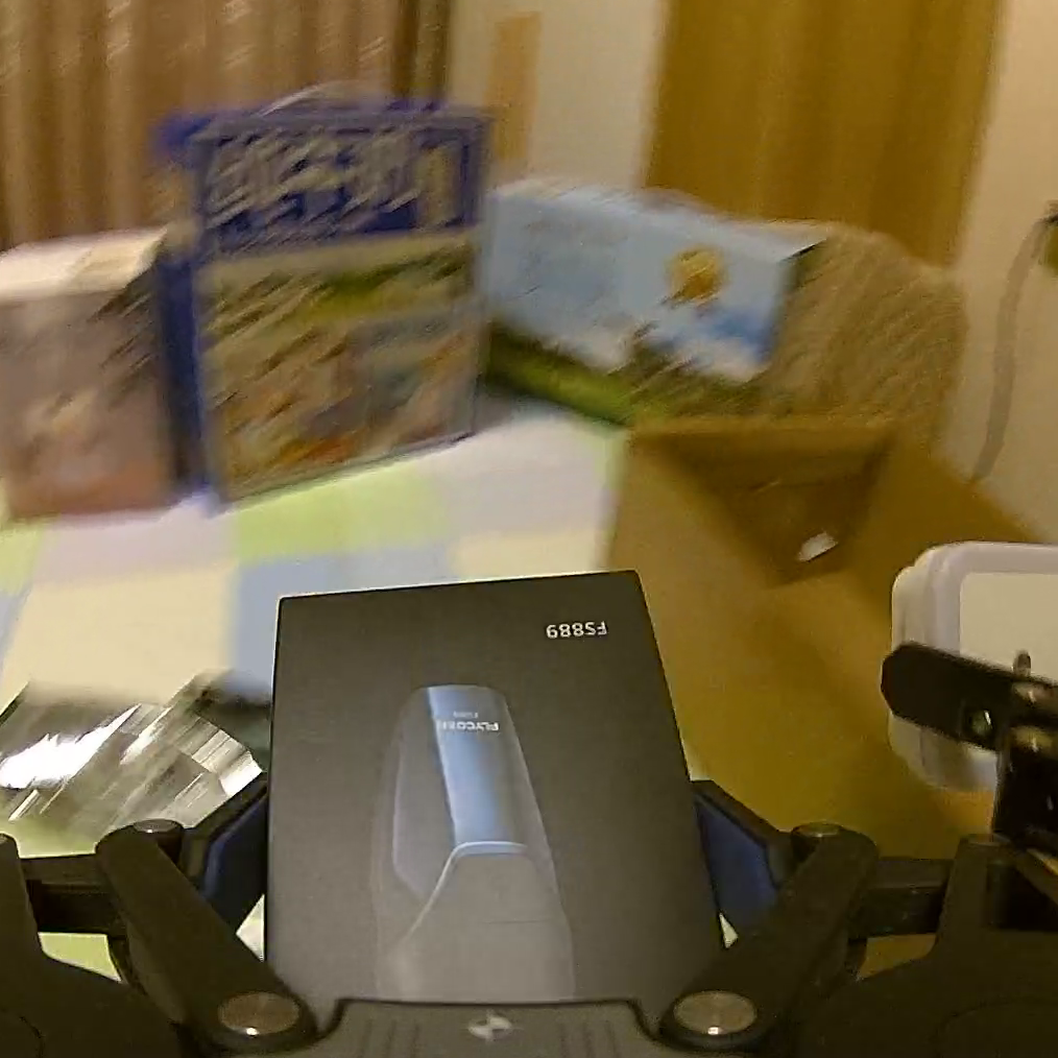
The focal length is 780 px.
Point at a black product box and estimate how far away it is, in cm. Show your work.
Pixel: (483, 804)
Edges: (271, 796), (692, 796)
Apparent span = 692 − 271 = 421 px
Real span ≈ 7.5 cm
Depth = focal length × real span ÷ apparent span = 780 × 7.5 ÷ 421 = 13.9 cm
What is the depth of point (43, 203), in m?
1.12
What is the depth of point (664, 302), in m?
0.60
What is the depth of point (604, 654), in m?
0.15
